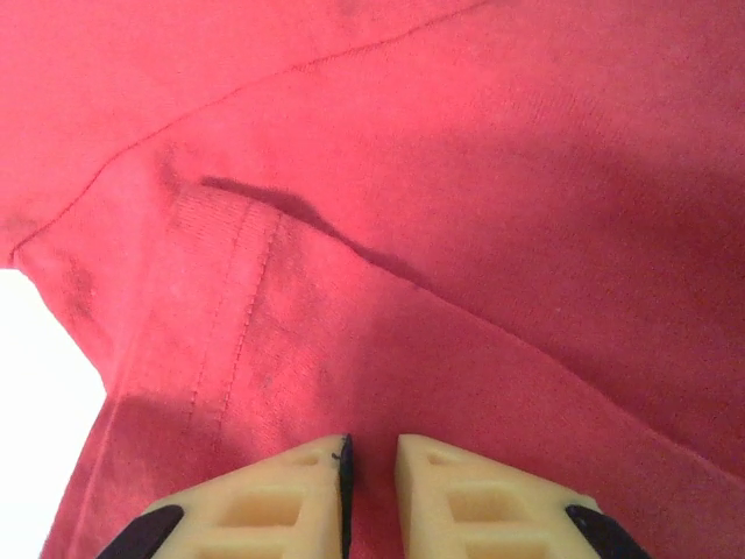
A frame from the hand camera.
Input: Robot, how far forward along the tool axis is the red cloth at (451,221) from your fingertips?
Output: 0.018 m along the approach axis.
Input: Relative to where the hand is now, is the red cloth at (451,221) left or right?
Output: My answer: right.
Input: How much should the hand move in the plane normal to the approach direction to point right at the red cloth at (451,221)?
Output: It's 0.015 m right and 0.044 m up.
